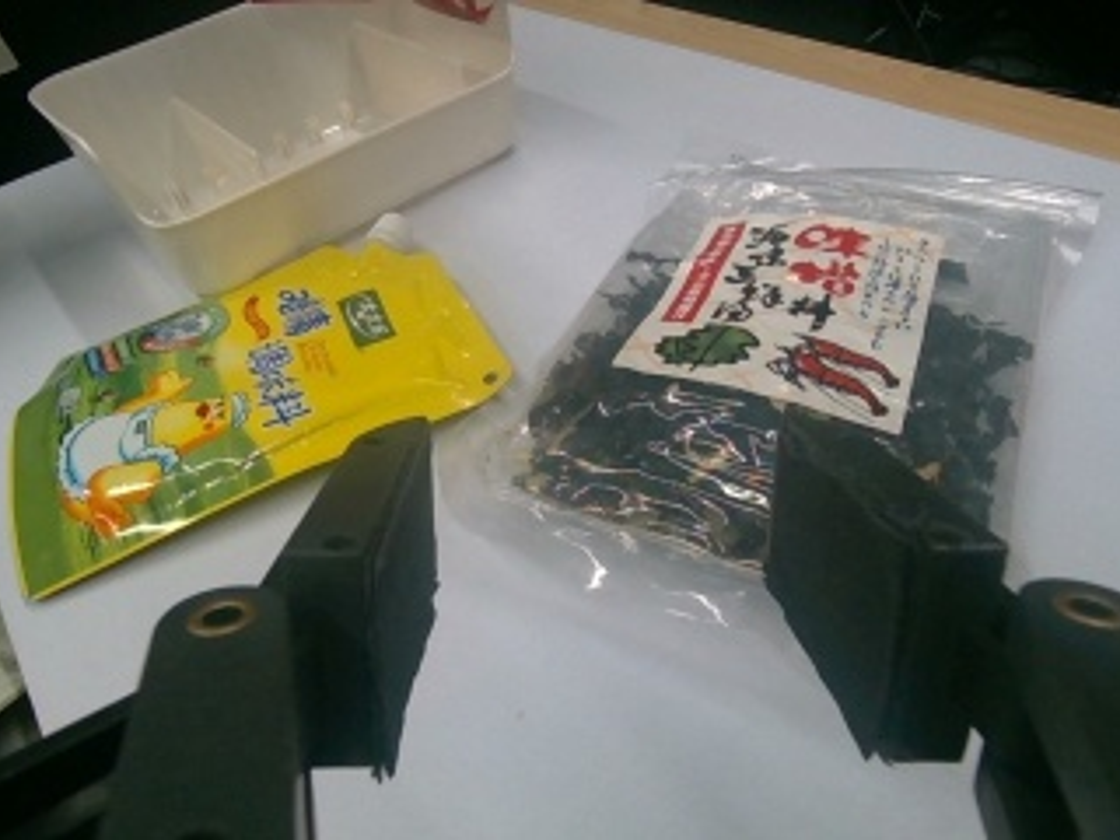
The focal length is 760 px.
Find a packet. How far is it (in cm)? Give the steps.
Location: (197, 411)
Opposite edges: (13, 496), (460, 296)
Size in the image = sqrt((460 - 13)**2 + (496 - 296)**2) = 490 px
True size ~ 19.9 cm
Distance = focal length * true size / size in the image = 760 * 19.9 / 490 = 30.9 cm
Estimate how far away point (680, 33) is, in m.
0.582
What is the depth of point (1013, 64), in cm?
171.4
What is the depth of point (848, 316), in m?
0.278
